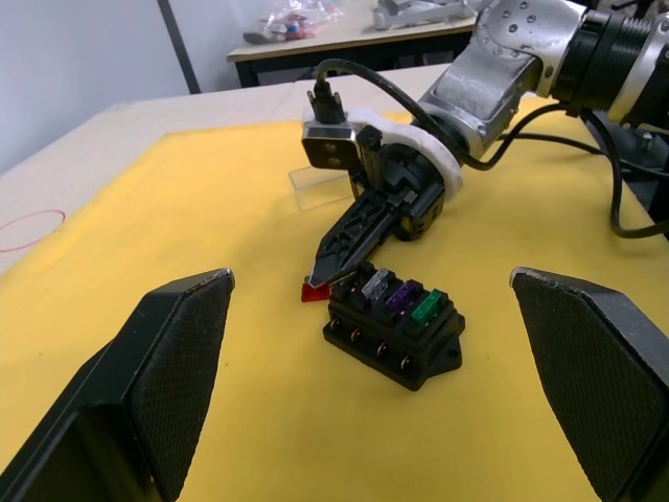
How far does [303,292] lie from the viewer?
251 millimetres

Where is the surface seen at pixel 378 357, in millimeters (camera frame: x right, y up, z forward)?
(21, -51, 199)

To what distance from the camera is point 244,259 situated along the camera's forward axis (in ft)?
0.97

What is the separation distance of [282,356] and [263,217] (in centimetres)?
14.5

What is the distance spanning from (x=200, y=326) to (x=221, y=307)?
0.01 metres

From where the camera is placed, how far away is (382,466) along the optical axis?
166mm

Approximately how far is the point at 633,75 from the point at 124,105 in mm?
791

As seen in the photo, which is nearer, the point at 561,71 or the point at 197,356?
the point at 197,356

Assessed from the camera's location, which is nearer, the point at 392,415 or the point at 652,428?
the point at 652,428

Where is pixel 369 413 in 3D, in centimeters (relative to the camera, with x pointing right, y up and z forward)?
(1.6, -7.4, 18.6)

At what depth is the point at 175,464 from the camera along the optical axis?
0.07m

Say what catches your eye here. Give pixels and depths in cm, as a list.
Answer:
- fuse box (393, 323): 19.2 cm
- red fuse (315, 292): 24.9 cm

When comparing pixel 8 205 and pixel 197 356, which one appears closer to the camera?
pixel 197 356

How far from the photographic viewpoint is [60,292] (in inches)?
12.08

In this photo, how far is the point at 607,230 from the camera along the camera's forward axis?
252 mm

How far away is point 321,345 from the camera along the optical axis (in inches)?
8.76

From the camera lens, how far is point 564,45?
0.23m

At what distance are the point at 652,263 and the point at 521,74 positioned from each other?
0.13m
